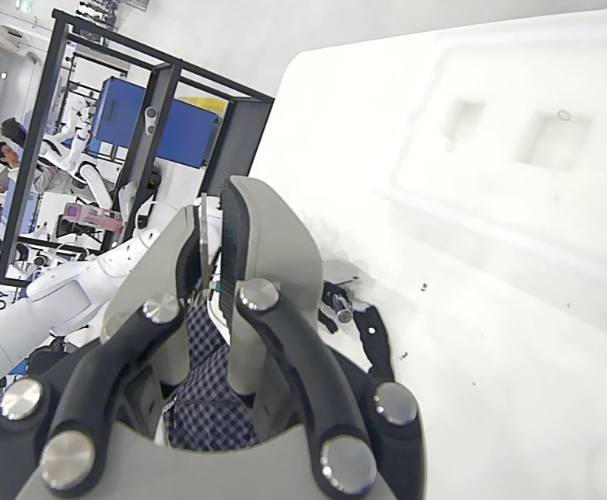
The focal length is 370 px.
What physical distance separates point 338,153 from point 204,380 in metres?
0.599

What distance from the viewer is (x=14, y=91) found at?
5117 mm

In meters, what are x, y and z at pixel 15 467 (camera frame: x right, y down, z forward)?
(-0.048, 0.038, 0.056)

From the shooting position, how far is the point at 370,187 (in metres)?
0.544

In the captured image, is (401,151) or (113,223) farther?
(113,223)

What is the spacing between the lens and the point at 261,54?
2199 millimetres

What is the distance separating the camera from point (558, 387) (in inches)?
14.07

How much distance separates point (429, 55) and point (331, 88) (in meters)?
0.207

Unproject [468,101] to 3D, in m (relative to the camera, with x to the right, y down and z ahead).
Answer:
(0.174, -0.158, 0.417)

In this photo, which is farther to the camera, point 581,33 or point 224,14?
point 224,14

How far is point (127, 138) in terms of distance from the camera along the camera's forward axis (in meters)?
1.958

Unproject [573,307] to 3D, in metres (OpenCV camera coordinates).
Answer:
(0.225, 0.048, 0.358)

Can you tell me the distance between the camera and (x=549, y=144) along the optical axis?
1.173ft

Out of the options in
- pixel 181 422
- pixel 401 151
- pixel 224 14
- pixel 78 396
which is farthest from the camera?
pixel 224 14

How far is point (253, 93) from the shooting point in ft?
3.713

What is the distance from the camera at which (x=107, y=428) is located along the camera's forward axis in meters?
0.060

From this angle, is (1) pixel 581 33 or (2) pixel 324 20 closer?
(1) pixel 581 33

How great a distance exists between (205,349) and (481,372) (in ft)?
2.304

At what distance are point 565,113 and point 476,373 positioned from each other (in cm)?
25.2

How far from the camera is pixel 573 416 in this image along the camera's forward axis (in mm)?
346

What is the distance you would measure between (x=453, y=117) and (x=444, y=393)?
0.959 feet

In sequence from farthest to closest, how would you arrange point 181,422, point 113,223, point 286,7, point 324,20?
point 286,7
point 324,20
point 113,223
point 181,422

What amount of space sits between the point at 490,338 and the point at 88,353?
40.5 centimetres
